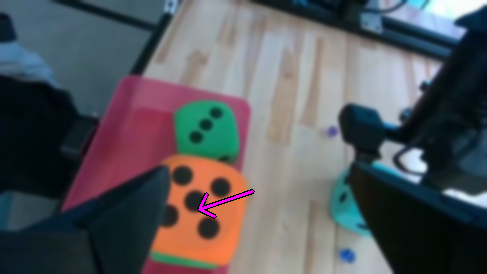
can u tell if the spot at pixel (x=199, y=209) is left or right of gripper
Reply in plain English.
From what I can see, left.

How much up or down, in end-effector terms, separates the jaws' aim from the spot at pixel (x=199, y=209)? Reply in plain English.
You need 6.6 cm down.

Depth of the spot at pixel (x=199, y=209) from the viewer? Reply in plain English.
It's about 19.4 cm away.

